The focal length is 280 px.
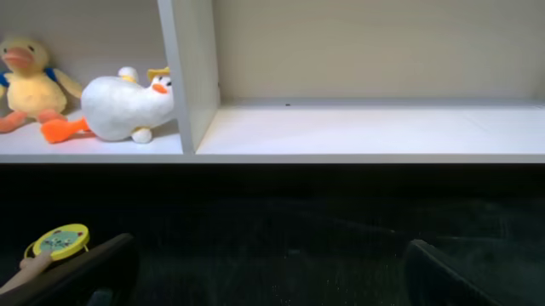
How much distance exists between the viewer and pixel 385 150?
313mm

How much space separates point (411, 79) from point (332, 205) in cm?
26.5

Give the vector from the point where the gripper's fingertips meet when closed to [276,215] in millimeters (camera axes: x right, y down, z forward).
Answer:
(6, 45, 251)

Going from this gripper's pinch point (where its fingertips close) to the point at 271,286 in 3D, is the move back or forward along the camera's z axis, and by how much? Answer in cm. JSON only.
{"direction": "forward", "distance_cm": 16.3}

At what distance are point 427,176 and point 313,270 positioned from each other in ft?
0.81

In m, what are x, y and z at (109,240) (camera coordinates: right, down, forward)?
(-0.185, 0.097, 0.317)

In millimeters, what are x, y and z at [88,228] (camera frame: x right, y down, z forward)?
(-220, 88, 333)

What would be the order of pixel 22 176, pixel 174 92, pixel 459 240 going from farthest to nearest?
pixel 22 176
pixel 459 240
pixel 174 92

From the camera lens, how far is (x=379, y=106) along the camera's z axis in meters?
0.44

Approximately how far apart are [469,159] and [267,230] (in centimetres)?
24.1

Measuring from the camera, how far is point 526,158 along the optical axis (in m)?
0.31

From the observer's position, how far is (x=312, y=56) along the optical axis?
1.455 feet

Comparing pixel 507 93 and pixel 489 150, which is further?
pixel 507 93

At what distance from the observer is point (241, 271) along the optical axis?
278mm

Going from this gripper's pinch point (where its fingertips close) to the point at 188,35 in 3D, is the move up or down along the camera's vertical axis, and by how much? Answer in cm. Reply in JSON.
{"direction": "up", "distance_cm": 15.9}

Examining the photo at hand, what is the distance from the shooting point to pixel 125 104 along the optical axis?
0.32 metres

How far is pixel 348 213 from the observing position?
1.149 feet

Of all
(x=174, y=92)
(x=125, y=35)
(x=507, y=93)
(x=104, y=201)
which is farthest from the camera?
(x=507, y=93)

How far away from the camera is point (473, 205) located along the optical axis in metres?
0.36

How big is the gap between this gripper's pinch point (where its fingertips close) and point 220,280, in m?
0.20

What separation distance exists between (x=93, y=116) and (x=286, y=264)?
0.898 ft

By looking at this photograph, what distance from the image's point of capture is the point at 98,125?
324 mm

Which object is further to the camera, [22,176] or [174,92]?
[22,176]

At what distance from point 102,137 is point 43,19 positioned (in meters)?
0.23

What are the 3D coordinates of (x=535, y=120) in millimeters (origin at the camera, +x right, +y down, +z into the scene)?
(378, -51, 396)

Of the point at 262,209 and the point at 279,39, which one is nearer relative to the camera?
the point at 262,209
